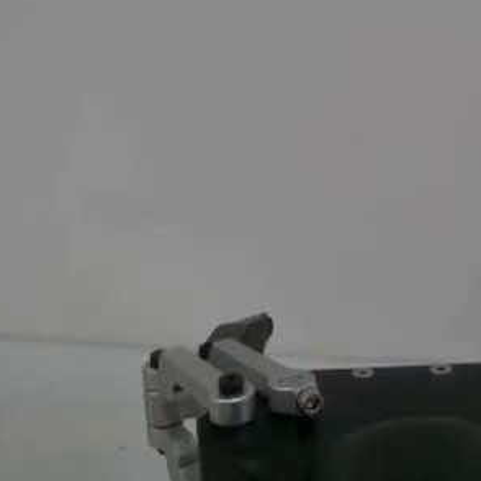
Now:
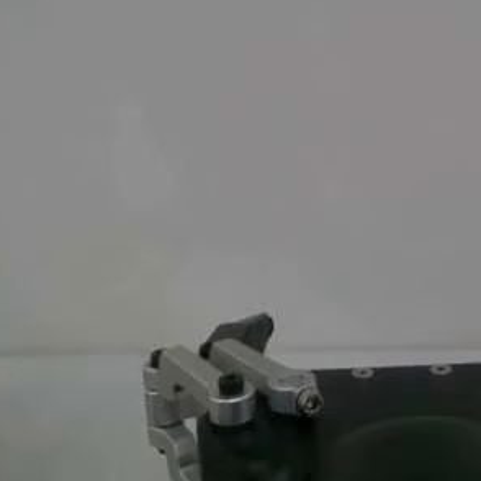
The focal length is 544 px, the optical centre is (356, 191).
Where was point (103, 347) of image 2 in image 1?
[37, 335]
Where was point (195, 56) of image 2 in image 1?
[168, 37]
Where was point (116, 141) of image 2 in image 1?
[74, 117]
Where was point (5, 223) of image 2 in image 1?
out of view
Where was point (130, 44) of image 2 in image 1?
[99, 17]
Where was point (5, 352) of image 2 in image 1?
out of view
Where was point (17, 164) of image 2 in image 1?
out of view
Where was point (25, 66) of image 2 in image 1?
out of view
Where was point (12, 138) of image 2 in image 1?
out of view
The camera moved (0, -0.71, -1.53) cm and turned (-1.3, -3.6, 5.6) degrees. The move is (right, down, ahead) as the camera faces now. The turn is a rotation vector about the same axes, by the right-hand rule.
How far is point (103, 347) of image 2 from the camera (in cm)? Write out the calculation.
Same point in image 1: (37, 335)
Lens distortion: small
Without the rotation = (37, 335) rotated by (1.3, 3.6, -5.6) degrees = (97, 345)
Parallax in x = 97 - 103 = -6 px, too small to triangulate
Estimated depth ≈ 57.4 cm
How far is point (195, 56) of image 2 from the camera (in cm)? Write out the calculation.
Same point in image 1: (168, 37)
Lens distortion: small
Without the rotation = (168, 37) rotated by (1.3, 3.6, -5.6) degrees = (190, 44)
Parallax in y = 44 - 56 = -12 px
Pixels from centre = 44 - 191 = -147 px
Depth = (focal length × move down - pixels from centre × move ahead) / parallax = (544 × (-0.71) - (-147) × (-1.53)) / (-12) = (-386.24 - 224.91) / (-12) = -611.15 / (-12) = 50.9 cm
